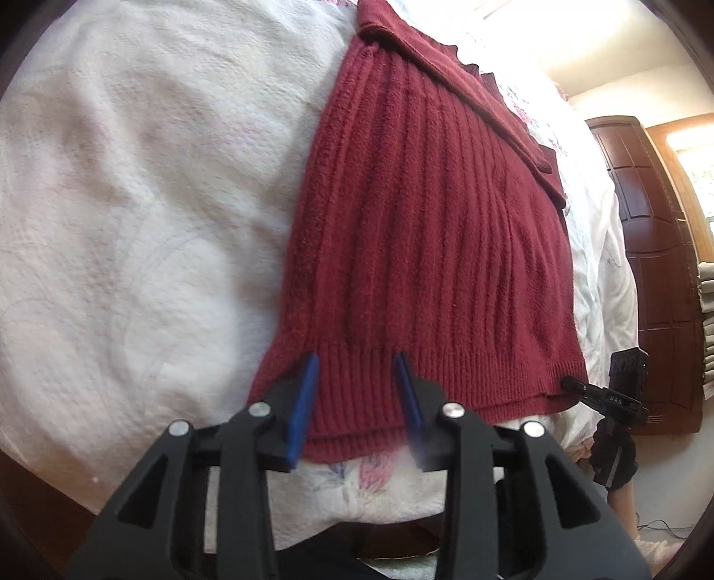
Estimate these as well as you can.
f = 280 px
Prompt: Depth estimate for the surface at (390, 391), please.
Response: 147 millimetres.

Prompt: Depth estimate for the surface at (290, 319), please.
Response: 128 millimetres.

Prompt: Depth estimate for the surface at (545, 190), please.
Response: 378 millimetres.

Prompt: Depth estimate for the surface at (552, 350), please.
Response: 306 millimetres.

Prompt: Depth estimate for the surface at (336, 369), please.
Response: 136 millimetres.

